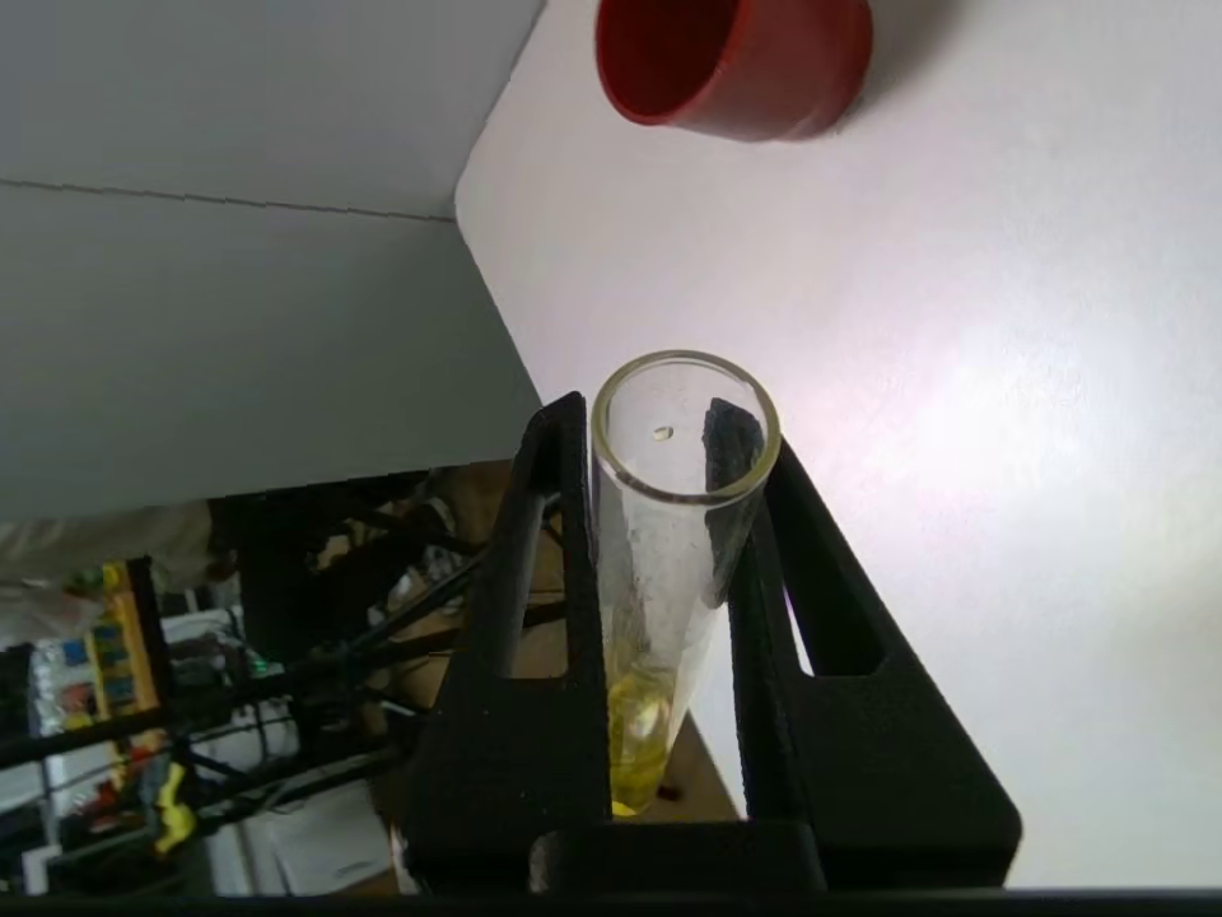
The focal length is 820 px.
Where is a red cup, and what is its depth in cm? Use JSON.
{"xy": [730, 68], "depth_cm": 29.4}
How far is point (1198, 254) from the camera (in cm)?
26.3
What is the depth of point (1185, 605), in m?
0.274
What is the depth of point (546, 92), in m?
0.519
